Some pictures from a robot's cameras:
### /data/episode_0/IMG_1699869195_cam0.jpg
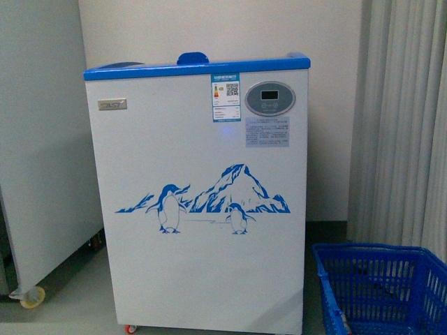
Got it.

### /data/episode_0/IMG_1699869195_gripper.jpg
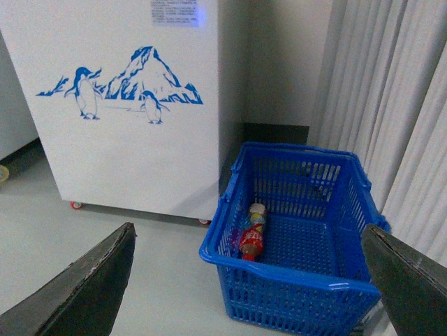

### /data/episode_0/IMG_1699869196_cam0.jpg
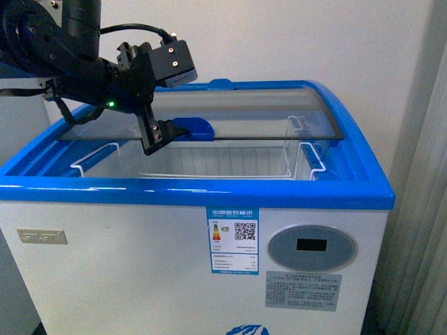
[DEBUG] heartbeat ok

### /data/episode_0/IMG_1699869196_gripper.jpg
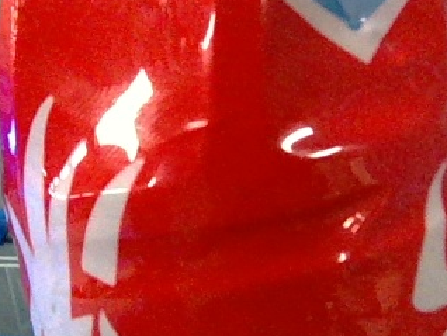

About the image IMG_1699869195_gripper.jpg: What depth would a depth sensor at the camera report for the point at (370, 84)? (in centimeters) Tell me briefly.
About 65.0 centimetres.
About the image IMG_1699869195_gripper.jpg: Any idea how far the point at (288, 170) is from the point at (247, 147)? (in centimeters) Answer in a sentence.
The distance is about 13.5 centimetres.
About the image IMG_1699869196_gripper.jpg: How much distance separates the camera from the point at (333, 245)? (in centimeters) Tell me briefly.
Depth: 5.9 centimetres.
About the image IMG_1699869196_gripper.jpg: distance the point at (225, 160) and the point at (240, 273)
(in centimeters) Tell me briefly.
Roughly 1.2 centimetres in a straight line.
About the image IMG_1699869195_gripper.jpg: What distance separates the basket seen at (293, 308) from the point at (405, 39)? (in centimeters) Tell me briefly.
About 53.8 centimetres, straight-line.
